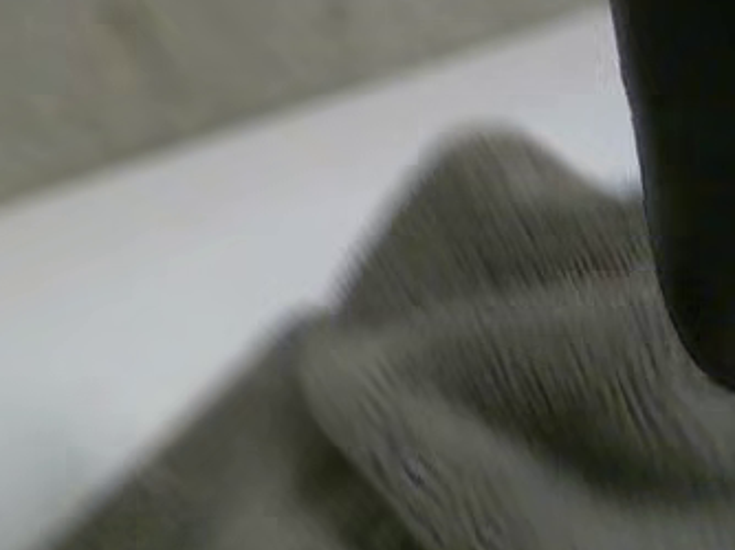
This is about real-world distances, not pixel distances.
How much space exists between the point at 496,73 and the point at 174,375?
1.467ft

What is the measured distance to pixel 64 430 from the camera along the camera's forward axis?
13.60 inches

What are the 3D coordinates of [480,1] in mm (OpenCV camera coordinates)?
(106, -259, 810)

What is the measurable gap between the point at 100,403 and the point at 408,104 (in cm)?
39.5

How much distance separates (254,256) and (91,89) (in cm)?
24.1

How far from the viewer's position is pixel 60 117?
60.5cm

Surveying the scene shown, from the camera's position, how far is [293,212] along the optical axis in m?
0.513

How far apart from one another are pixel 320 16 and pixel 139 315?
1.245 feet

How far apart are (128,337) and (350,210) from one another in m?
0.158

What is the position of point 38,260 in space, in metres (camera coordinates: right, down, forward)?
(-0.196, -0.008, 0.500)

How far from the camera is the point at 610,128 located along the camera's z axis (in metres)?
0.561

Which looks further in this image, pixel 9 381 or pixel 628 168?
pixel 628 168

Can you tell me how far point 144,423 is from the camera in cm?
34.2

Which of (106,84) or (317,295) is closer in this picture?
(317,295)

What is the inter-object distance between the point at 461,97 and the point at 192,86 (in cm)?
20.9

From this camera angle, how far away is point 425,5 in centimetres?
77.3

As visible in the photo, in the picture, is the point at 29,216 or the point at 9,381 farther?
the point at 29,216

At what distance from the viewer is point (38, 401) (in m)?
0.365

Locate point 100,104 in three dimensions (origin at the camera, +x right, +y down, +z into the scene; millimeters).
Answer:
(-199, -127, 620)

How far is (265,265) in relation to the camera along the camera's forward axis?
17.87 inches

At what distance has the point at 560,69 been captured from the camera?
0.704 meters
